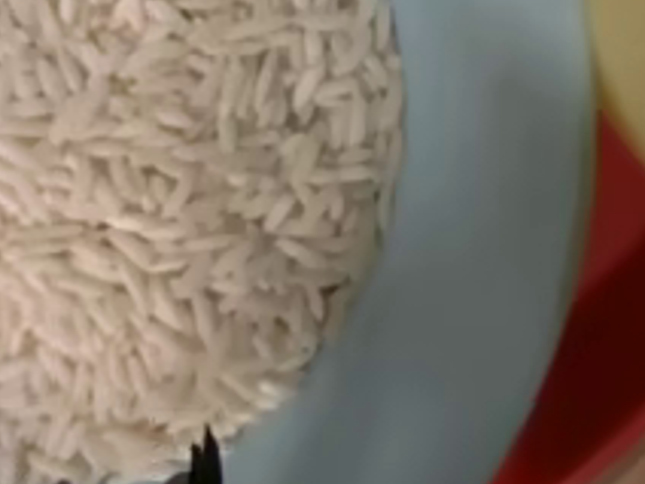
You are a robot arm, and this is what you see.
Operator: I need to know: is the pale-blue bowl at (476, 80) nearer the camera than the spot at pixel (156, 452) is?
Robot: yep
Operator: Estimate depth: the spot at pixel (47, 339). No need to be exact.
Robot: The spot at pixel (47, 339) sits about 12 centimeters away.
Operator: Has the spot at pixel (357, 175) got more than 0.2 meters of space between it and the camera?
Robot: nope
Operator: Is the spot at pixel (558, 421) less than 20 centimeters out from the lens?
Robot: yep
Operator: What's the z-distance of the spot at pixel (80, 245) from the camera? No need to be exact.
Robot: It's about 11 centimeters away.
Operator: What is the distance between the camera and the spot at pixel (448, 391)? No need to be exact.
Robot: Close to 10 centimeters.
